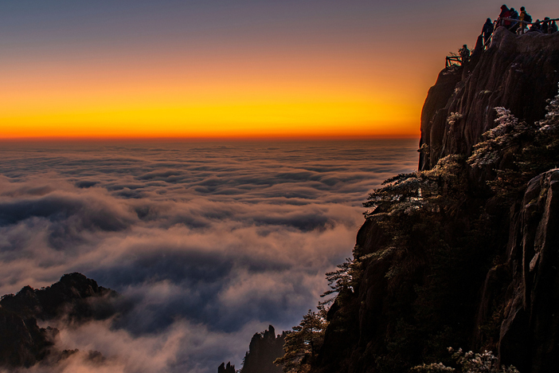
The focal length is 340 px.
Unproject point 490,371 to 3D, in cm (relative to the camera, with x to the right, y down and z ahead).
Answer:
(515, 455, 841)

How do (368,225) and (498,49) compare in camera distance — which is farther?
(368,225)

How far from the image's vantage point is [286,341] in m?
23.7

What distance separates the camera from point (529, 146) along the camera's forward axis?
13549 millimetres

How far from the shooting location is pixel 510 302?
10.6 metres

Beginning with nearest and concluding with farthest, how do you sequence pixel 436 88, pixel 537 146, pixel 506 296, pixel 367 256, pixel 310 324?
1. pixel 506 296
2. pixel 537 146
3. pixel 367 256
4. pixel 310 324
5. pixel 436 88

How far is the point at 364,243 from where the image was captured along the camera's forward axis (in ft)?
80.1

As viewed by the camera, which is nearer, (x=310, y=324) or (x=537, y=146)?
(x=537, y=146)

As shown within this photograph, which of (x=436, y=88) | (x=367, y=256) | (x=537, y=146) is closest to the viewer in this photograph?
(x=537, y=146)

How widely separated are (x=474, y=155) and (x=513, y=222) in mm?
4554

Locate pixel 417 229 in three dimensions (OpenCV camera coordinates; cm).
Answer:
(688, 220, 1720)

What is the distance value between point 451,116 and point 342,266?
462 inches

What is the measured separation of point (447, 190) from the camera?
18342 millimetres

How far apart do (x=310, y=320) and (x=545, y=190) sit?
1801cm

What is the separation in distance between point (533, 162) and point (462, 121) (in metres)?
9.18

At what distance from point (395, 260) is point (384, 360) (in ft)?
16.3

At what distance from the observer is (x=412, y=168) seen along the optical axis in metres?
72.2

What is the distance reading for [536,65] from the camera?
17.0m

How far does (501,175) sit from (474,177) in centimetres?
279

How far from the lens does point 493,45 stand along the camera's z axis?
21818 mm

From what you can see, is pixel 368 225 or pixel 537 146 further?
pixel 368 225

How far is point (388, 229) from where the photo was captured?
1793 cm

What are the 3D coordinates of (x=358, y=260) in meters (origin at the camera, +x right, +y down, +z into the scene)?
(5.23, 4.93, 22.72)
